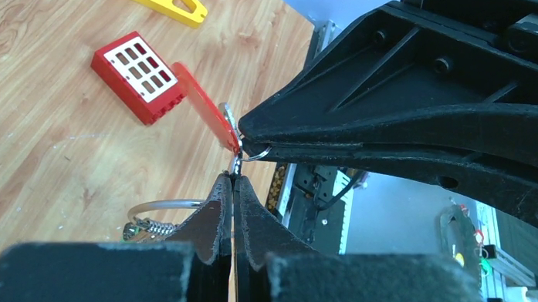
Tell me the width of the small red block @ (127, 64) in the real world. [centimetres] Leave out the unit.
6.8

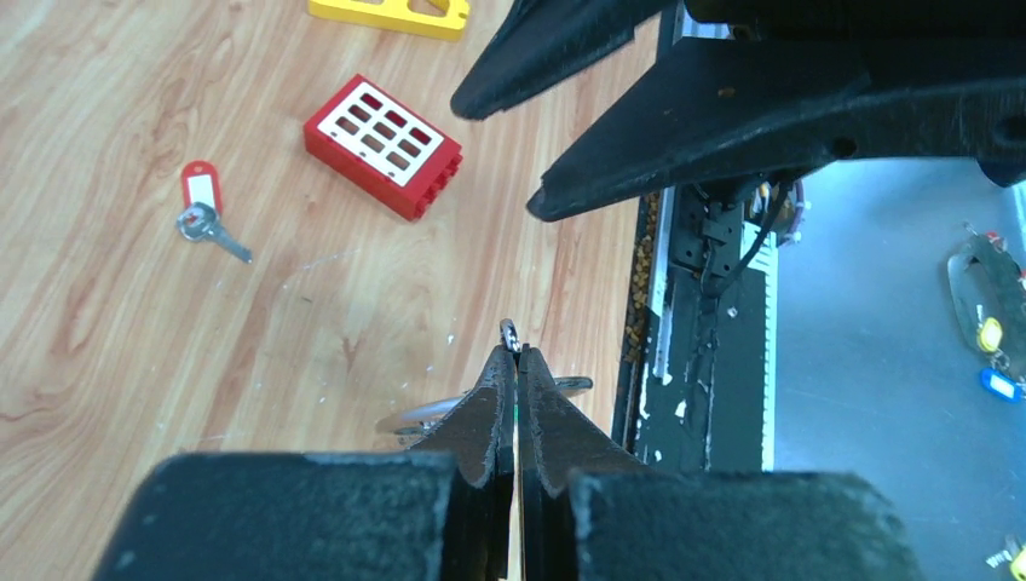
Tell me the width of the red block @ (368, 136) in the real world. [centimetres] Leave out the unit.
6.8

